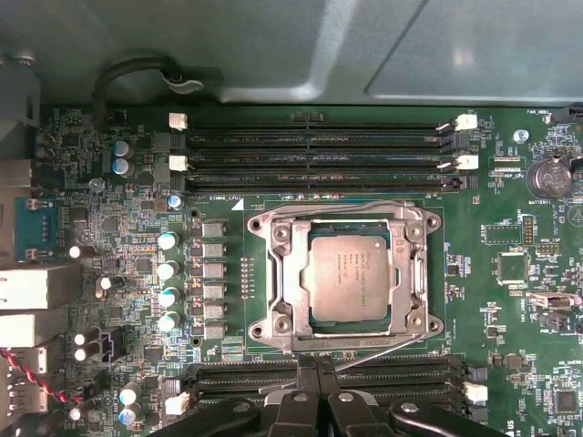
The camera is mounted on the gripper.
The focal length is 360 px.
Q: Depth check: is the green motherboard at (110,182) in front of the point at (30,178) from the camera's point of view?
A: no
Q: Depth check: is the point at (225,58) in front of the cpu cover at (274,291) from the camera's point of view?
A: yes
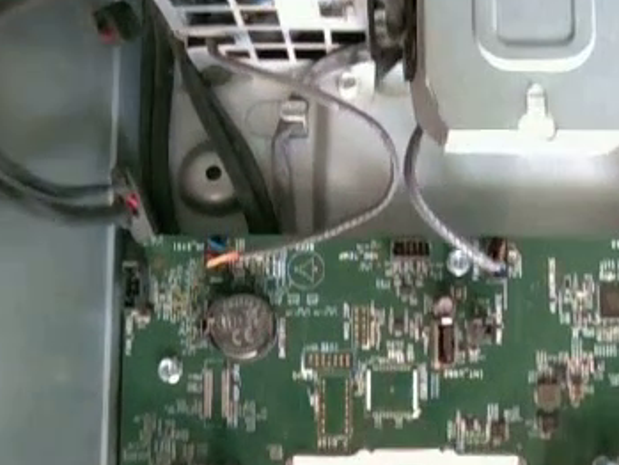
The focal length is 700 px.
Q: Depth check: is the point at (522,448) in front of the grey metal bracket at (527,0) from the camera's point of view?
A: no
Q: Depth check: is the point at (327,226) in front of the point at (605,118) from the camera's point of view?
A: no
